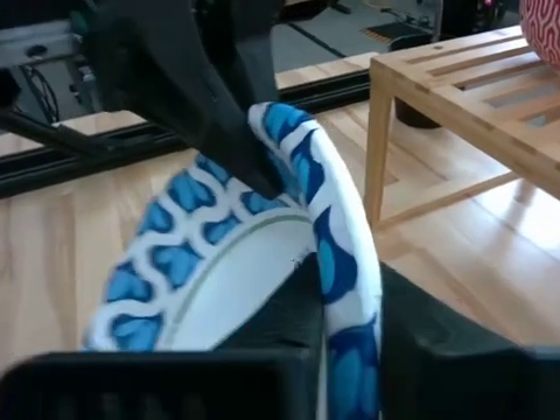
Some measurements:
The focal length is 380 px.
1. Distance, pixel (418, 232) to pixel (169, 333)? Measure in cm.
27.5 centimeters
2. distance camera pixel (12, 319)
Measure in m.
0.347 meters
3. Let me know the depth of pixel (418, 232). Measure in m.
0.371 meters
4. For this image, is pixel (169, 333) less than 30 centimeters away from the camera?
yes
